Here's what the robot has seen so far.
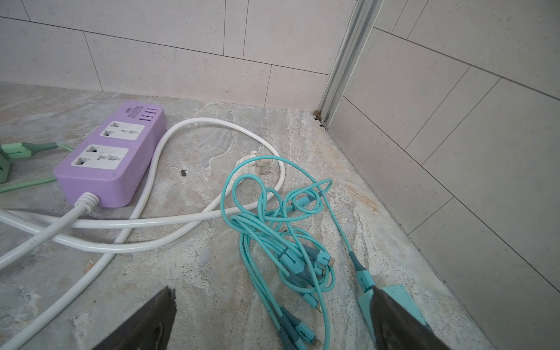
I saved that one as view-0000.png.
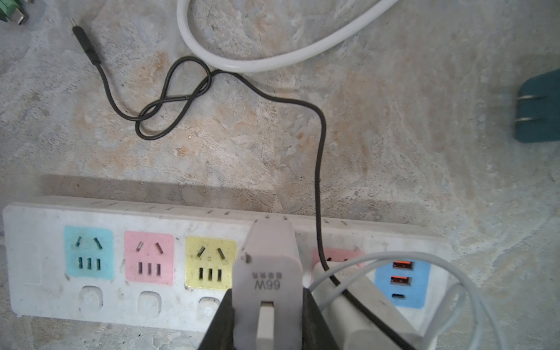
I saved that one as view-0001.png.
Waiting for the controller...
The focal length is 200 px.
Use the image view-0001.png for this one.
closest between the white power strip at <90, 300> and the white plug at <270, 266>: The white plug
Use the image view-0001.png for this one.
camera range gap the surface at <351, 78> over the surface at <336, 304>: 5 centimetres
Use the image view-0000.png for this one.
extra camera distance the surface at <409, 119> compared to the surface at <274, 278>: 13 centimetres
